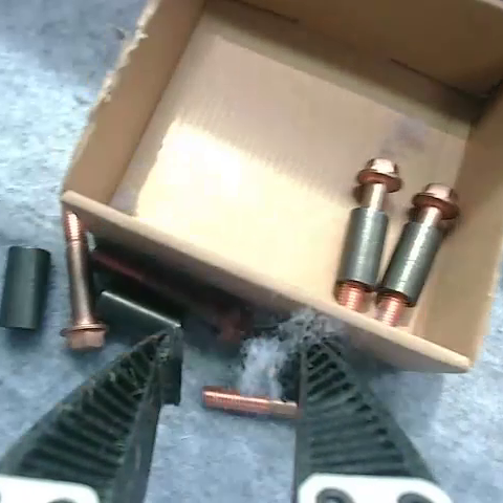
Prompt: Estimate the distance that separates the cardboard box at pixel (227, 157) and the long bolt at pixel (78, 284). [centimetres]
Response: 9.1 cm

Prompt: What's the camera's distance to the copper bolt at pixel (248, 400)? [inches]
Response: 7.7 in

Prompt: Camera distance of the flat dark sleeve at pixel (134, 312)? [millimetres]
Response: 194 mm

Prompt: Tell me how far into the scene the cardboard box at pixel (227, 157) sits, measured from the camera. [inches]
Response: 8.9 in

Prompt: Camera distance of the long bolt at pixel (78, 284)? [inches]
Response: 7.9 in

